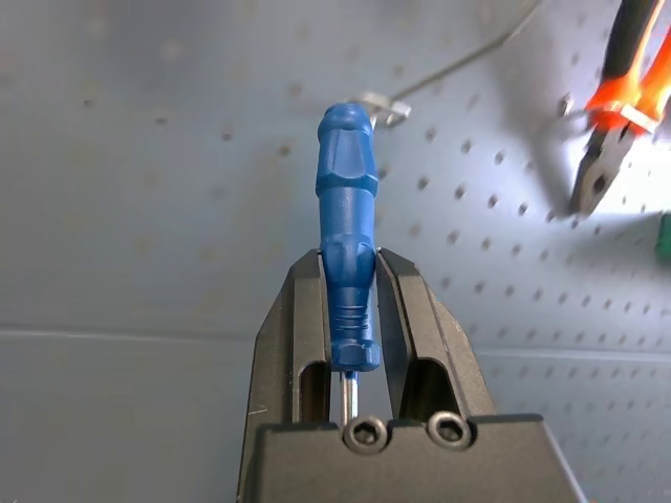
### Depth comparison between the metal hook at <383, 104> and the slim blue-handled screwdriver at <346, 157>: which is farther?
The metal hook.

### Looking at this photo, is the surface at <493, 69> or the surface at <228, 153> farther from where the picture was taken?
The surface at <493, 69>.

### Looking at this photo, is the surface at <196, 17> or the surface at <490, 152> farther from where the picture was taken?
The surface at <490, 152>.

